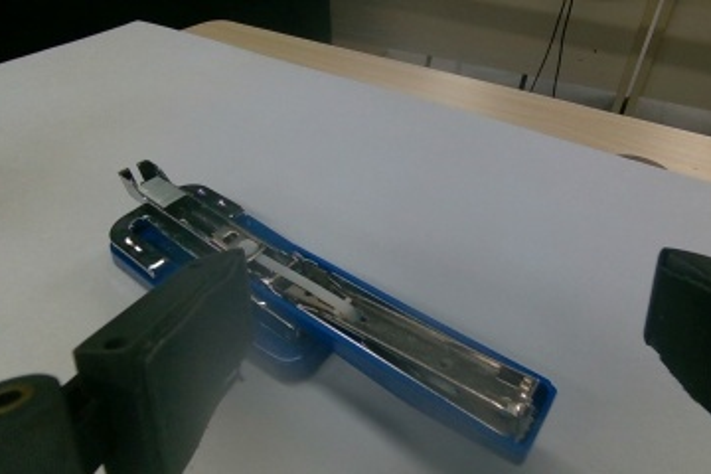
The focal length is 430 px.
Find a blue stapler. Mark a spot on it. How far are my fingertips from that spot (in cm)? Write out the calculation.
Where the fingertips would meet: pixel (442, 261), depth: about 11.2 cm
Blue stapler: pixel (322, 313), depth: about 15.1 cm
Ahead = object depth - fingertip depth = 15.1 - 11.2 = 3.9 cm
Right of the fingertips: about -3.9 cm
Down from the fingertips: about 2.0 cm
Distance = sqrt(ahead^2 + right^2 + down^2) = sqrt(3.9^2 + (-3.9)^2 + 2.0^2) = 5.9 cm
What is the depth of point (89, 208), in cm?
24.5
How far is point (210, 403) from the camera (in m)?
0.071
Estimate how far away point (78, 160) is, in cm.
28.1
